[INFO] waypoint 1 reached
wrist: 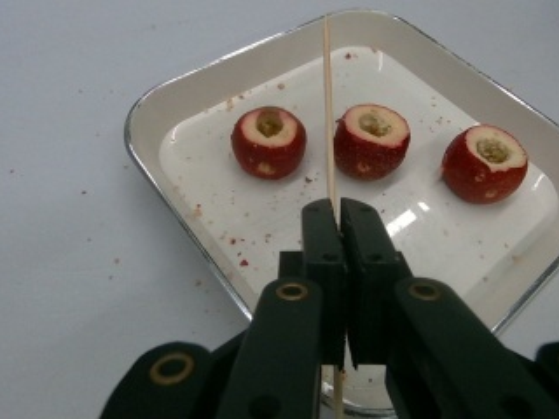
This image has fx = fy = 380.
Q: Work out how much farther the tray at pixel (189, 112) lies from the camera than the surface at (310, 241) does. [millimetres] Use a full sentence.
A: The front-to-back separation from the surface at (310, 241) back to the tray at pixel (189, 112) is 88 mm.
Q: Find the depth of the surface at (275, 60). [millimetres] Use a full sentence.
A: The surface at (275, 60) sits 184 mm from the camera.
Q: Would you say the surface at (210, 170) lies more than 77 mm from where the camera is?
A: yes
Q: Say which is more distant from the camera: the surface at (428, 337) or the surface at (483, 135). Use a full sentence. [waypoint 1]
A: Of the surface at (428, 337) and the surface at (483, 135), the more distant from the viewpoint is the surface at (483, 135).
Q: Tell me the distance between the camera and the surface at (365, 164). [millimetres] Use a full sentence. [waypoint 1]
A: The camera sees the surface at (365, 164) at a depth of 143 mm.
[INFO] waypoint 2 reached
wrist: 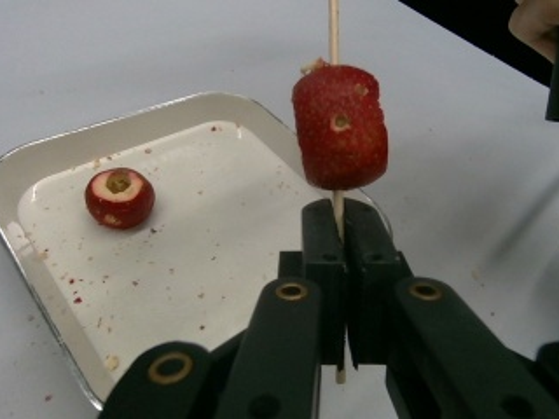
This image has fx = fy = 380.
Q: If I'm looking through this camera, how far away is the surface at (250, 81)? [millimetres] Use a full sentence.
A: By my estimate, the surface at (250, 81) is 291 mm from the camera.
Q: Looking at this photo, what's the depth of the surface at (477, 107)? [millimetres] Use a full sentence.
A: The surface at (477, 107) lies at roughly 331 mm from the camera.
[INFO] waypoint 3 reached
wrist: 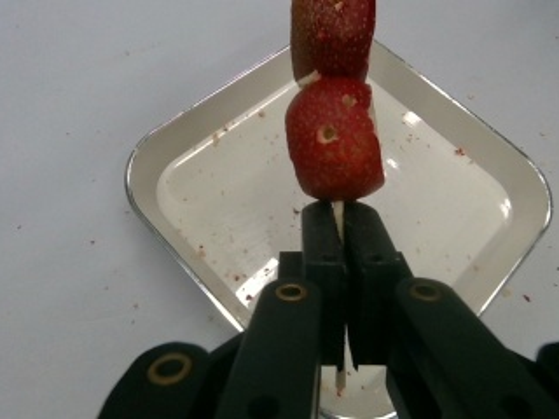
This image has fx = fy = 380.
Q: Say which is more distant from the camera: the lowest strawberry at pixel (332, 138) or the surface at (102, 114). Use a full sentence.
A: Of the lowest strawberry at pixel (332, 138) and the surface at (102, 114), the more distant from the viewpoint is the surface at (102, 114).
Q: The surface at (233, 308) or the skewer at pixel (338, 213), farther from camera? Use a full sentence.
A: In this photo, of the surface at (233, 308) and the skewer at pixel (338, 213), the more distant one is the surface at (233, 308).
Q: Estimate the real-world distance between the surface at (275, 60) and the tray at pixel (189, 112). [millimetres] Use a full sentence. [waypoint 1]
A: As the crow flies, the surface at (275, 60) to the tray at pixel (189, 112) is 50 mm.
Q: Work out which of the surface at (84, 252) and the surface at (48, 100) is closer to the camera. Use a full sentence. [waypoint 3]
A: Between the surface at (84, 252) and the surface at (48, 100), the lens is nearest to the surface at (84, 252).
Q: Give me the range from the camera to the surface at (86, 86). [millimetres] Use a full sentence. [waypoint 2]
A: The surface at (86, 86) lies at roughly 252 mm from the camera.
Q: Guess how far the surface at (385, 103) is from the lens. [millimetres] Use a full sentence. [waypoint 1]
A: The surface at (385, 103) sits 181 mm from the camera.
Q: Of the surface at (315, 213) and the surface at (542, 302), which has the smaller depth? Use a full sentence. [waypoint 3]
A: Looking at the surface at (315, 213) and the surface at (542, 302), the camera sits closer to the surface at (315, 213).
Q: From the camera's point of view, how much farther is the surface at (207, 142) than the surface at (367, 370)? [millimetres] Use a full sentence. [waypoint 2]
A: The extra depth of the surface at (207, 142) over the surface at (367, 370) is 72 mm.
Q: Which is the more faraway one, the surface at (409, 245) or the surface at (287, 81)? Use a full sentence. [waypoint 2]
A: Between the surface at (409, 245) and the surface at (287, 81), the one lying at greater depth is the surface at (287, 81).
